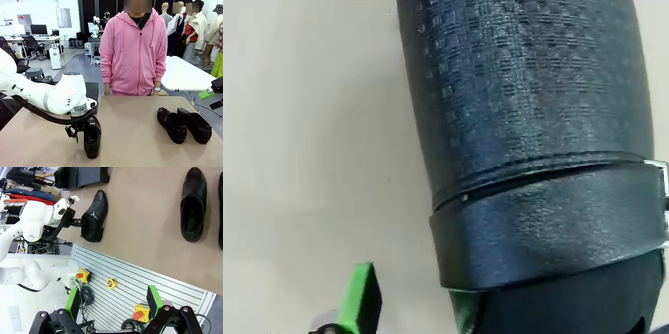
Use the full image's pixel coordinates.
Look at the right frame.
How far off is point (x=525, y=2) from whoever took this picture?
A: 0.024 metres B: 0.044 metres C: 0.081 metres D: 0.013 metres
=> C
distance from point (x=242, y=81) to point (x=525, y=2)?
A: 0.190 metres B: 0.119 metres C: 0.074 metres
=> B
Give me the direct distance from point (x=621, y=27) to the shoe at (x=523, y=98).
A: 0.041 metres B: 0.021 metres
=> A
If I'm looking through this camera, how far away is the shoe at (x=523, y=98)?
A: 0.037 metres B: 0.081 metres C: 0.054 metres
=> B
